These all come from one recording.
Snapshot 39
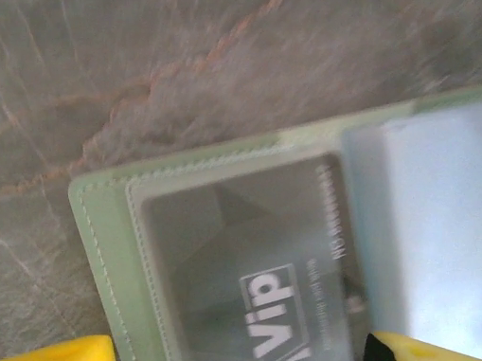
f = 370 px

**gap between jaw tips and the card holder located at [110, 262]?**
About 4.4 centimeters

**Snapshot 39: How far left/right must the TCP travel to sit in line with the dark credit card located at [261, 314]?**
0.7 centimeters to the right

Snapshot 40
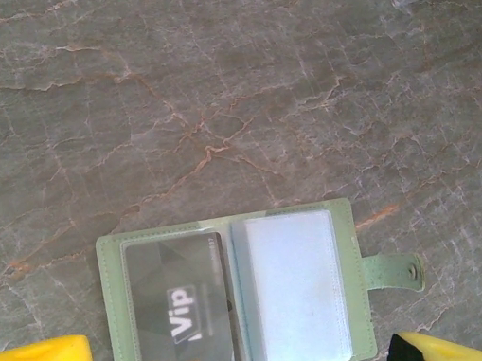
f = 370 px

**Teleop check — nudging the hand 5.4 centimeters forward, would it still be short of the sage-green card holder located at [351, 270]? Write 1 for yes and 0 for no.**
1

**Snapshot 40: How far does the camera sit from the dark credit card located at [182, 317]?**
About 20.6 centimeters

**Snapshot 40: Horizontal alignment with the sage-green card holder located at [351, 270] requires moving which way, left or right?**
Right

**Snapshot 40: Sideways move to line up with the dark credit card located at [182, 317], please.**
3.1 centimeters to the left

